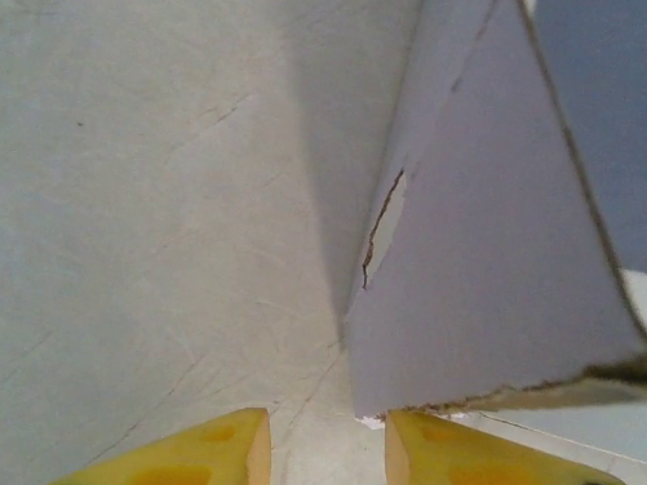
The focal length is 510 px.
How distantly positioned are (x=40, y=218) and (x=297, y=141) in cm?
8.4

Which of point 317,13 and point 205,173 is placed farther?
point 317,13

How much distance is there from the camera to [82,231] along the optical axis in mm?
149

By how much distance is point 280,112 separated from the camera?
0.586ft

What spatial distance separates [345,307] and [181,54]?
0.338 ft

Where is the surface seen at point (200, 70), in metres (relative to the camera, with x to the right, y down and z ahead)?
(-0.042, -0.059, 0.175)

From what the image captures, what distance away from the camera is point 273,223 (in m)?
0.166

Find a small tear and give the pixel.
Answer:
(380, 235)

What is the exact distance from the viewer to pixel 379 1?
0.206 m

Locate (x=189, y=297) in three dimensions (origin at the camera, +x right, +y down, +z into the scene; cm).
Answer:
(-4.0, 1.6, 15.2)

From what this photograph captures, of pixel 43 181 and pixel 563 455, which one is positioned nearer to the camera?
pixel 43 181

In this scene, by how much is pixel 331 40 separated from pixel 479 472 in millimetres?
166

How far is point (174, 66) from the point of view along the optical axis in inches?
6.80

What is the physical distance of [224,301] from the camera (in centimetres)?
15.4

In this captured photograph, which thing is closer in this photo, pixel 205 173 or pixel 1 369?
pixel 1 369

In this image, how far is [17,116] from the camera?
6.03 inches

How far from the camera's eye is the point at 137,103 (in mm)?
165

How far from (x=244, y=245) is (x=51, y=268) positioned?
5.6 cm
